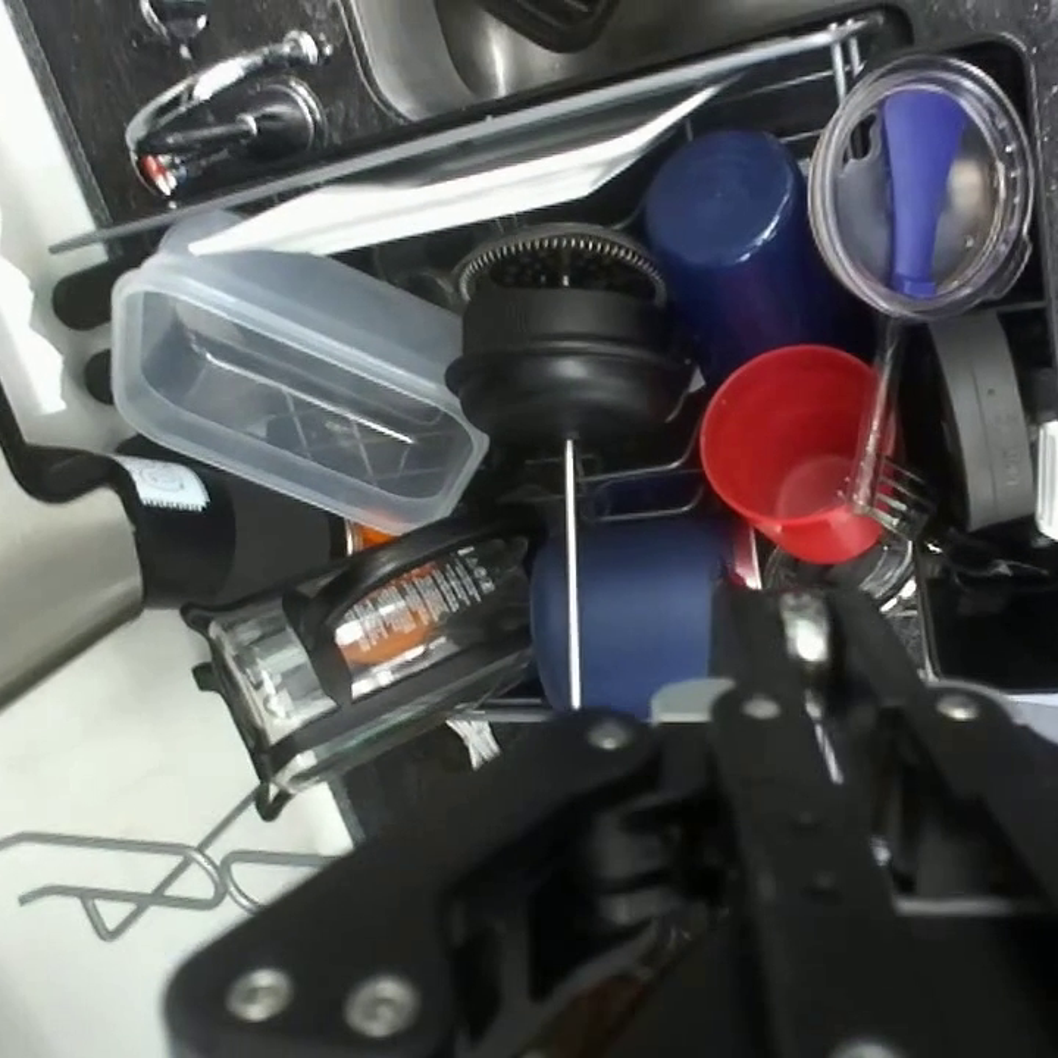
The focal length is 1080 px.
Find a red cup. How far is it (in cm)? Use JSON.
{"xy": [783, 416], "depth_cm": 48.0}
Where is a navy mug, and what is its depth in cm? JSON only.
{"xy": [653, 563], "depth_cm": 47.9}
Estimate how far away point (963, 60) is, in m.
0.377
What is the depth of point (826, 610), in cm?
16.7
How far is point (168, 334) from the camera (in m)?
0.562
